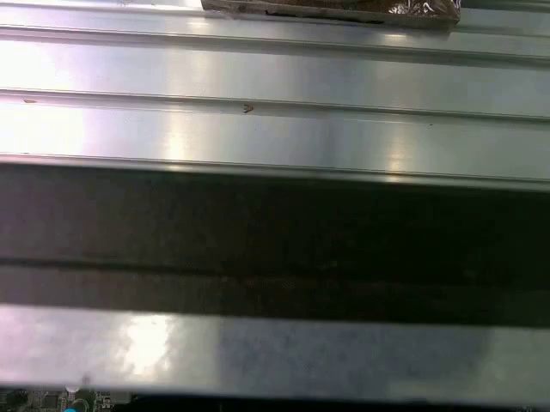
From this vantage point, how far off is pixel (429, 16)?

About 0.208 meters

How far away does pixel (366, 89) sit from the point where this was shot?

About 0.214 meters

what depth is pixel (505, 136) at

About 0.215 meters

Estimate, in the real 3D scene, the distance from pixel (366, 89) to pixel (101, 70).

About 0.165 meters

